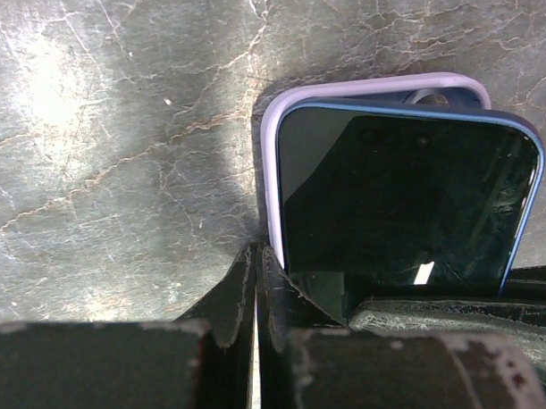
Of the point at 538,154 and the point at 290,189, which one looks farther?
the point at 290,189

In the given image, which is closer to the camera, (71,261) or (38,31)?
(38,31)

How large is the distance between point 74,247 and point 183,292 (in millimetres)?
44

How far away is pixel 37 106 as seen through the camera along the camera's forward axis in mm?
108

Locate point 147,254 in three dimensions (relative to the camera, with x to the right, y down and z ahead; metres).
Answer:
(-0.046, 0.018, 0.140)

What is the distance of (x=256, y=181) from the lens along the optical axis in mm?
138

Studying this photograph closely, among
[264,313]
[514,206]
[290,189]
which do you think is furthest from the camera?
[290,189]

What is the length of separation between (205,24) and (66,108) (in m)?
0.047

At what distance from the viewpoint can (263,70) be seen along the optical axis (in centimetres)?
12.1

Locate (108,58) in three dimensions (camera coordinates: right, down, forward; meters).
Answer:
(-0.047, -0.041, 0.108)

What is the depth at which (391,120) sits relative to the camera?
0.359 feet

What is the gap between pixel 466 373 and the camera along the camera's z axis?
0.103 ft

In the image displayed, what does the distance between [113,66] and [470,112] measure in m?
0.100

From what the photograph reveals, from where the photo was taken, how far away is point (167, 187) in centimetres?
13.0

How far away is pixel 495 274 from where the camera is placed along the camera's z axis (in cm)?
11.7

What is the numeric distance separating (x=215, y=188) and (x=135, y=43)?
52 mm

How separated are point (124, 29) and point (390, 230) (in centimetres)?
10.0

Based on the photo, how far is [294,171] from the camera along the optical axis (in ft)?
0.407

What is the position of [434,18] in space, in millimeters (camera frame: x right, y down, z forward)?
(53, -61, 127)

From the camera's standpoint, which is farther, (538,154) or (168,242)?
(168,242)

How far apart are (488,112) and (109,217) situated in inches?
4.69

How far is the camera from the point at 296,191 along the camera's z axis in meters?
0.127

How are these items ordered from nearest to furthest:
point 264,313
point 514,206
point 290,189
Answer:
point 264,313 < point 514,206 < point 290,189
